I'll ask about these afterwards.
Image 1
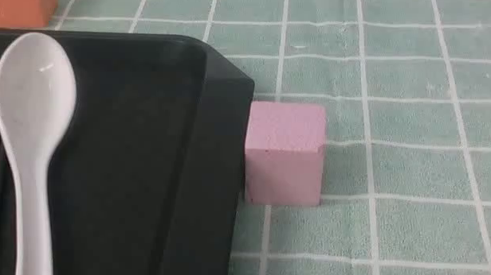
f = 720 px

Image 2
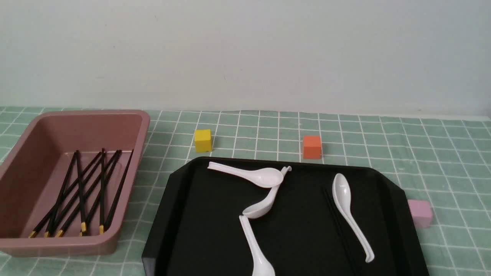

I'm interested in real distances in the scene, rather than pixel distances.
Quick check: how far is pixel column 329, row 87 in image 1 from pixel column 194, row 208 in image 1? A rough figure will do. My estimate is 145 mm.
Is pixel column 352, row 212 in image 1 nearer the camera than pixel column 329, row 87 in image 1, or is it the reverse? Pixel column 352, row 212 in image 1 is closer to the camera.
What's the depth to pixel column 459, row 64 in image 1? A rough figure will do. Its depth is about 419 mm.
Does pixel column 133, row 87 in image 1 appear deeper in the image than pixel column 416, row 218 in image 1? Yep
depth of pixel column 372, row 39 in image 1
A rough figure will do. Roughly 439 mm from the viewpoint.
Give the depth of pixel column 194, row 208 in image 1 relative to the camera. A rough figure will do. Roughly 286 mm from the viewpoint.
